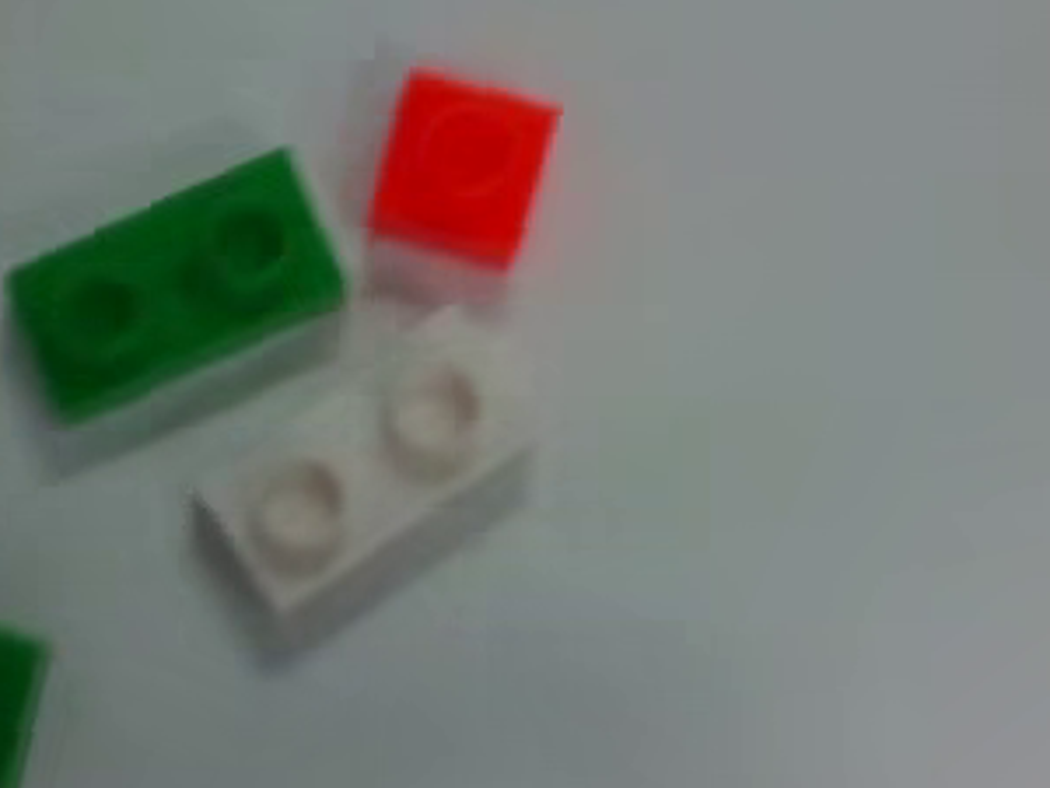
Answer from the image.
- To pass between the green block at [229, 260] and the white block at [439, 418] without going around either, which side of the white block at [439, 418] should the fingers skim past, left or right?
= left
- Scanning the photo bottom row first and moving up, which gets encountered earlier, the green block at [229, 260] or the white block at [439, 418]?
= the white block
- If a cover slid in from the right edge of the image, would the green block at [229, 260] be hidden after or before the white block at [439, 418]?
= after
